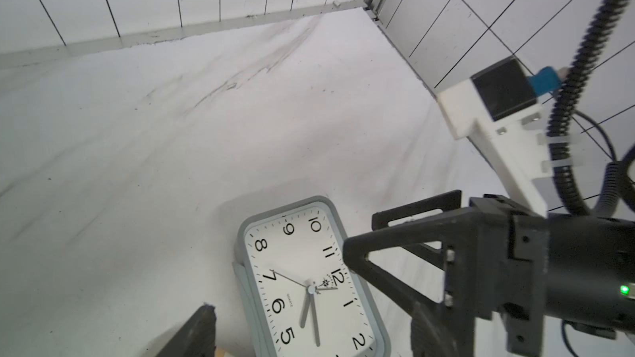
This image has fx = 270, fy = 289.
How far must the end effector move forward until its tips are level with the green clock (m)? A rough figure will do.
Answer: 0.07 metres along the approach axis.
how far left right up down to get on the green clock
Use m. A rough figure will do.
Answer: Slide 0.01 metres to the right and 0.12 metres down.
